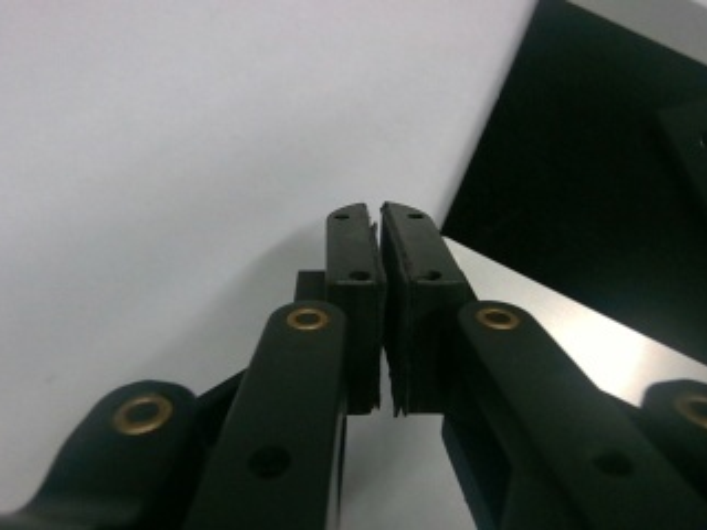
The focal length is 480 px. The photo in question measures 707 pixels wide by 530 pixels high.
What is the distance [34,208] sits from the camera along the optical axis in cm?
10.8

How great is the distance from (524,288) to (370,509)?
6.4 centimetres

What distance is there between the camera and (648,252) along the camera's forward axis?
13.1 cm

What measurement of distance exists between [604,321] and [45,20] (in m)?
0.168

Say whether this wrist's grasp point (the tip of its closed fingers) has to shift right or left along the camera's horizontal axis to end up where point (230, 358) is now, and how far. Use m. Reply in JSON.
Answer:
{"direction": "left", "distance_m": 0.029}

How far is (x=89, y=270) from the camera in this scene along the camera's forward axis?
0.105 meters

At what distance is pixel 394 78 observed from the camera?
0.142 meters

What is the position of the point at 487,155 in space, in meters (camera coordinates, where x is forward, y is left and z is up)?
(0.136, -0.038, 0.031)

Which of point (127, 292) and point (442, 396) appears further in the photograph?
point (127, 292)

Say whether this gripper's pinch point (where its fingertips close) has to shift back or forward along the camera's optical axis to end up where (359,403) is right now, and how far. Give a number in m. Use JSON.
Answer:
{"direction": "back", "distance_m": 0.026}

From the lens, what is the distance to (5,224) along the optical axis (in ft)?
0.347

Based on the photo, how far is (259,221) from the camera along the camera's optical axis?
11.7 cm

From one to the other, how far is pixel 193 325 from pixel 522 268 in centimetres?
8.2

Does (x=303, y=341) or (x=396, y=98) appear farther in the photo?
(x=396, y=98)

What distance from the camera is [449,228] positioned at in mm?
124

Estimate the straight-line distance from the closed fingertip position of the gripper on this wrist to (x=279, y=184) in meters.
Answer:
0.030

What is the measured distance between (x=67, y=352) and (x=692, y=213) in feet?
0.539

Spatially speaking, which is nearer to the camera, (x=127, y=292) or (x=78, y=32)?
(x=127, y=292)

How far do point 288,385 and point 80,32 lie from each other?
0.408 ft

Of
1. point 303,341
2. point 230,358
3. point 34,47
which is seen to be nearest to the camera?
point 303,341

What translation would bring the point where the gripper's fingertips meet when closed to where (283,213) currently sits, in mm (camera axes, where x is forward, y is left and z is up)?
(11, 20, 8)

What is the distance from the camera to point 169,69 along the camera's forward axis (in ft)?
0.425

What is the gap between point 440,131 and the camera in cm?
13.7

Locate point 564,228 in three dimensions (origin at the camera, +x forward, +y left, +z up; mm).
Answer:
(130, -57, 10)

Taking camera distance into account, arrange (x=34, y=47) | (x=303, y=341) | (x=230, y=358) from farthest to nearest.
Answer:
(x=34, y=47)
(x=230, y=358)
(x=303, y=341)

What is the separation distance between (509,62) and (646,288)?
0.260 feet

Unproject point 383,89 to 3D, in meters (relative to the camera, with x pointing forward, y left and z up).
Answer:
(0.139, -0.009, 0.051)
